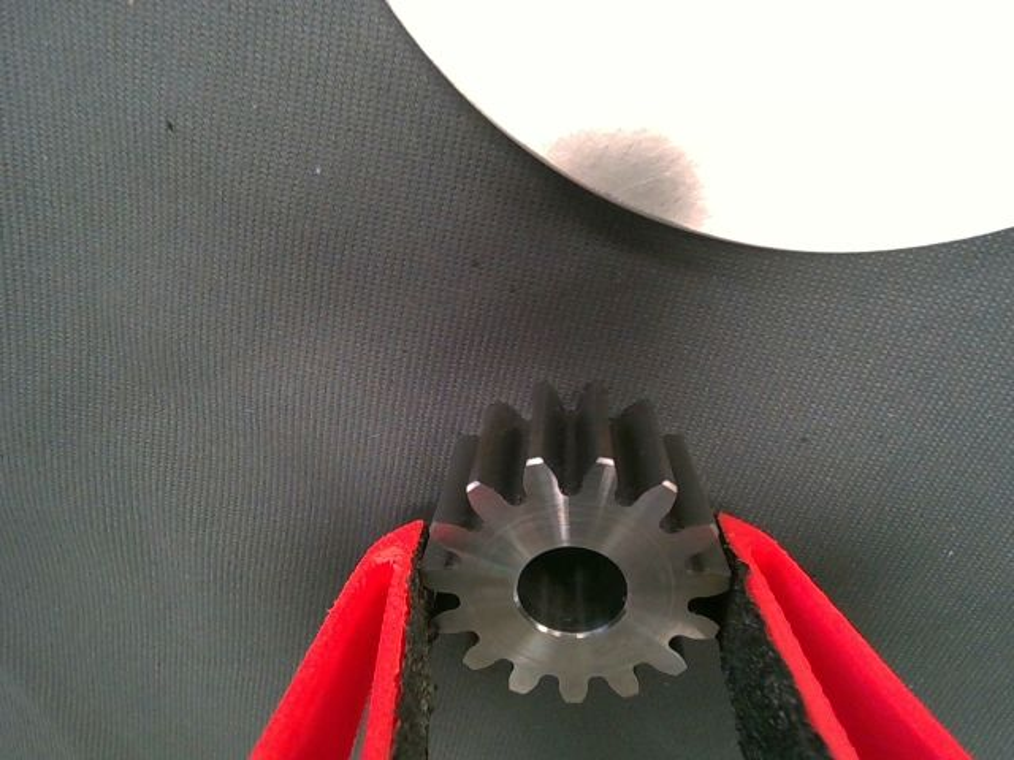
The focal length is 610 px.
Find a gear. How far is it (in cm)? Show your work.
Pixel: (575, 578)
Opposite edges: (438, 510), (728, 580)
Size in pixels = sqrt((728 - 438)^2 + (580 - 510)^2) = 298 px
Physical size: about 4.0 cm
Depth = focal length * physical size / size in pixels = 610 * 4.0 / 298 = 8.2 cm
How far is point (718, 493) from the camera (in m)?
0.101
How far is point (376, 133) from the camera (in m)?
0.084
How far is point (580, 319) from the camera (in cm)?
9.1
